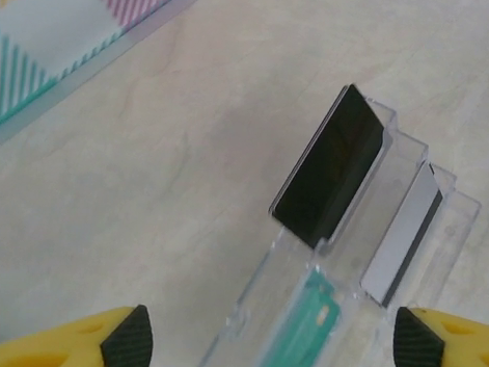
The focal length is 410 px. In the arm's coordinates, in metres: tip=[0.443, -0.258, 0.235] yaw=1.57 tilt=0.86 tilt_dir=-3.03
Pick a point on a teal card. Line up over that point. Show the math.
Teal card: pixel (291, 360)
Going straight down, the gripper lands at: (305, 337)
Offset right in the picture ≈ -0.008 m
Offset up in the picture ≈ -0.011 m
Picture right, in the arm's axes = (cos(yaw), sin(yaw)) = (cos(1.57), sin(1.57)) = (0.001, 1.000)
Picture up, in the arm's axes = (-sin(yaw), cos(yaw)) = (-1.000, 0.001)
Move = offset right × picture right + offset up × picture up = -0.008 × (0.001, 1.000) + (-0.011) × (-1.000, 0.001) = (0.011, -0.008) m
Goal = tip + move = (0.443, -0.258) + (0.011, -0.008) = (0.454, -0.266) m
Length of the move = √(0.011² + (-0.008)²) = 0.014 m
Lined up already (within 0.02 m)? 0.014 < 0.02, so yes
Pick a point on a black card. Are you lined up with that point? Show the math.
Black card: pixel (333, 168)
Going straight down, the gripper lands at: (305, 337)
Offset right in the picture ≈ 0.020 m
Offset up in the picture ≈ 0.086 m
Picture right, in the arm's axes = (cos(yaw), sin(yaw)) = (cos(1.57), sin(1.57)) = (0.001, 1.000)
Picture up, in the arm's axes = (-sin(yaw), cos(yaw)) = (-1.000, 0.001)
Move = offset right × picture right + offset up × picture up = 0.020 × (0.001, 1.000) + 0.086 × (-1.000, 0.001) = (-0.086, 0.020) m
Goal = tip + move = (0.443, -0.258) + (-0.086, 0.020) = (0.357, -0.238) m
Length of the move = √((-0.086)² + 0.020²) = 0.088 m
Lined up (within 0.02 m)? 0.088 ≥ 0.02, so no
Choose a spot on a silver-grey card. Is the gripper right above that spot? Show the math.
Silver-grey card: pixel (405, 236)
Going straight down, the gripper lands at: (305, 337)
Offset right in the picture ≈ 0.060 m
Offset up in the picture ≈ 0.055 m
Picture right, in the arm's axes = (cos(yaw), sin(yaw)) = (cos(1.57), sin(1.57)) = (0.001, 1.000)
Picture up, in the arm's axes = (-sin(yaw), cos(yaw)) = (-1.000, 0.001)
Move = offset right × picture right + offset up × picture up = 0.060 × (0.001, 1.000) + 0.055 × (-1.000, 0.001) = (-0.055, 0.060) m
Goal = tip + move = (0.443, -0.258) + (-0.055, 0.060) = (0.388, -0.198) m
Length of the move = √((-0.055)² + 0.060²) = 0.081 m
Lined up (within 0.02 m)? 0.081 ≥ 0.02, so no
